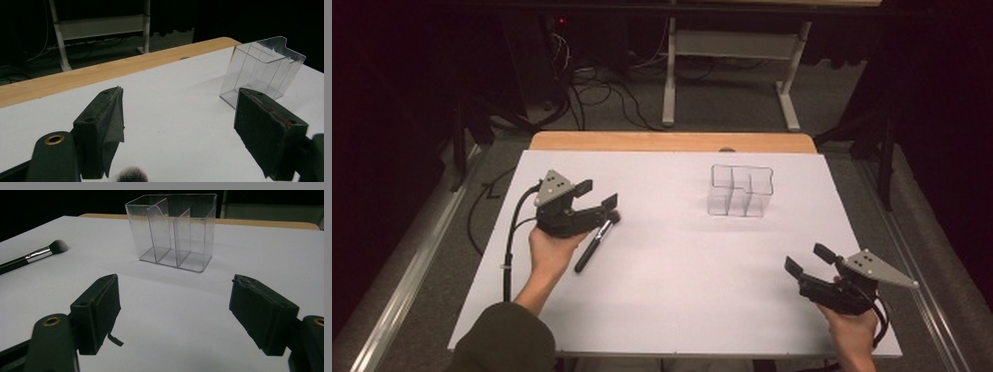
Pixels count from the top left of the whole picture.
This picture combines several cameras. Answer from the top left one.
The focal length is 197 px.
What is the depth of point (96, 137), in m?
0.070
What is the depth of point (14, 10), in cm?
135.2
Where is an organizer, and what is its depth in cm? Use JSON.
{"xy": [261, 70], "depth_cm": 28.6}
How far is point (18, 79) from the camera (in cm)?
147.6
